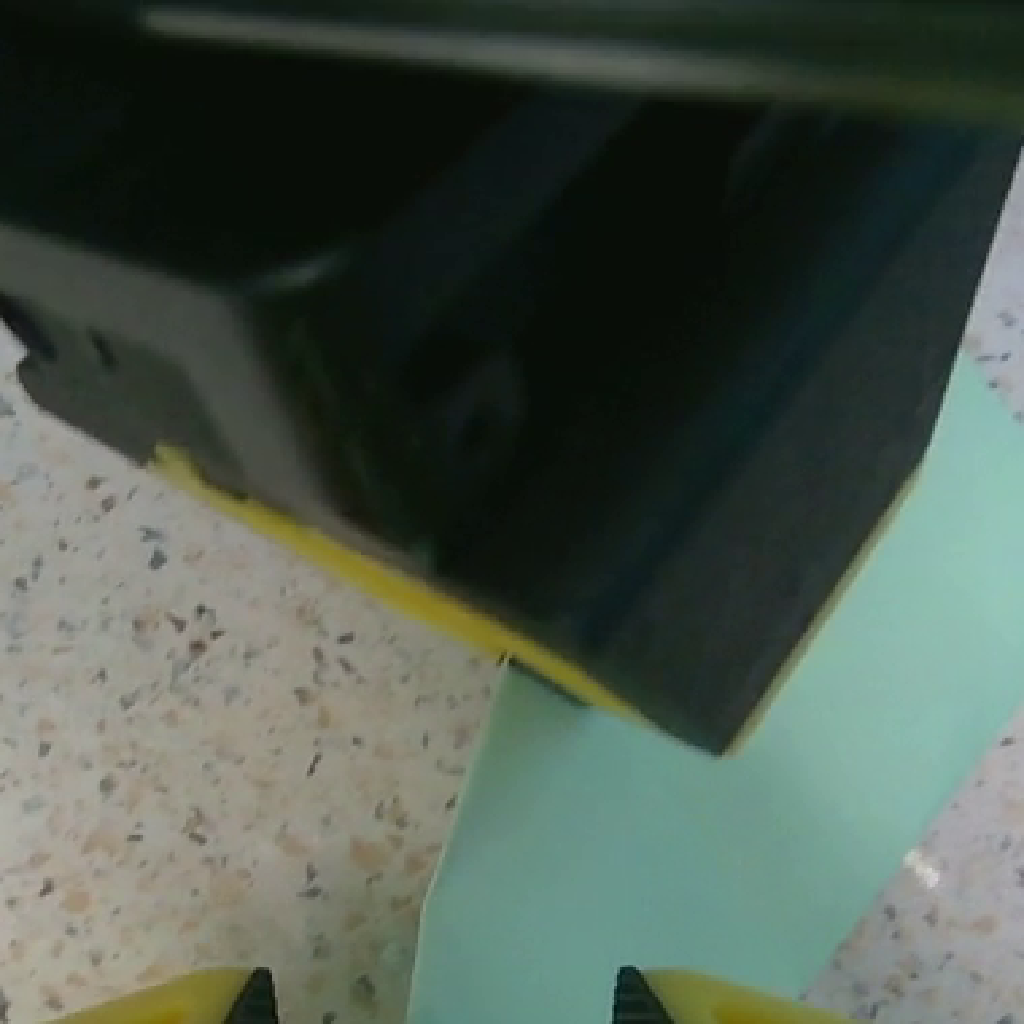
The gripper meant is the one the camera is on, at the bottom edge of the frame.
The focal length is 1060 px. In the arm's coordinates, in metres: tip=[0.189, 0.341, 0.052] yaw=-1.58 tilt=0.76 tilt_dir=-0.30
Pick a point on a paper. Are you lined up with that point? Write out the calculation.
Paper: pixel (607, 847)
Where the gripper would land if lowered straight down: (353, 989)
Offset right in the picture ≈ 0.035 m
Offset up in the picture ≈ 0.018 m
Picture right, in the arm's axes = (cos(yaw), sin(yaw)) = (cos(-1.58), sin(-1.58)) = (-0.009, -1.000)
Picture up, in the arm's axes = (-sin(yaw), cos(yaw)) = (1.000, -0.009)
Move = offset right * picture right + offset up * picture up = 0.035 * (-0.009, -1.000) + 0.018 * (1.000, -0.009) = (0.018, -0.035) m
New position = tip + move = (0.189, 0.341) + (0.018, -0.035) = (0.207, 0.306) m
Distance to move = sqrt(0.018^2 + (-0.035)^2) = 0.039 m
Lined up (within 0.02 m)? 0.039 >= 0.02, so no
